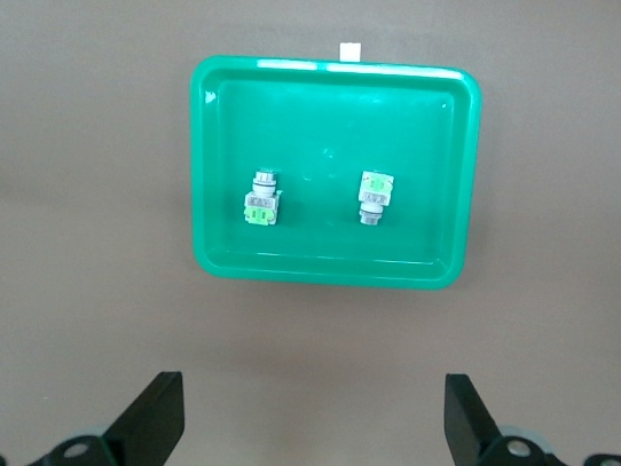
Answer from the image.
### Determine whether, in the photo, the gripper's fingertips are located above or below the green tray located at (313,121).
below

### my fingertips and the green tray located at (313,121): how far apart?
roughly 0.416 metres

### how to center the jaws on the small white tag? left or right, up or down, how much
0.015 metres right and 0.225 metres up

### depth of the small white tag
roughly 0.520 metres

